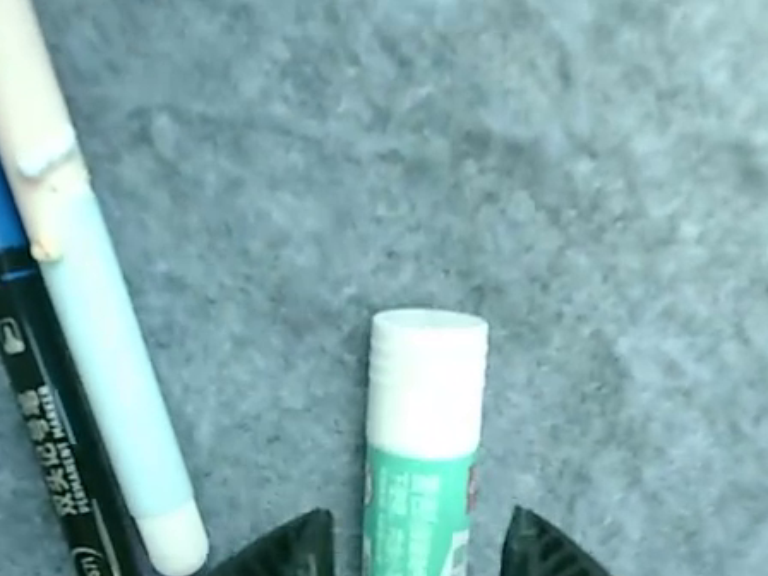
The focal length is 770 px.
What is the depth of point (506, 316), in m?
0.140
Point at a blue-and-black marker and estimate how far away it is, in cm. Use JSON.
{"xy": [36, 407], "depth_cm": 13.4}
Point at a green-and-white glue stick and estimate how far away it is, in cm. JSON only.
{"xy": [422, 527], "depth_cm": 13.3}
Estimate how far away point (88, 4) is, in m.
0.125
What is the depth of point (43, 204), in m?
0.124
